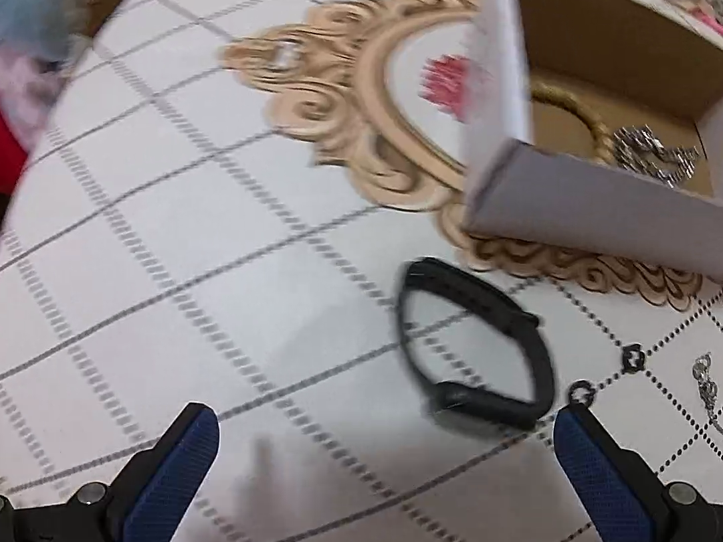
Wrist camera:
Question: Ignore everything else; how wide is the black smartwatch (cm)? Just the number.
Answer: 6.3

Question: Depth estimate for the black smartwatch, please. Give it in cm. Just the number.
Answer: 16.2

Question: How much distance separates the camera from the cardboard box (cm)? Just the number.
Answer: 12.6

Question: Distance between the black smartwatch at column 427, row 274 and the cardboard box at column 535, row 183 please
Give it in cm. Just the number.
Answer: 5.7

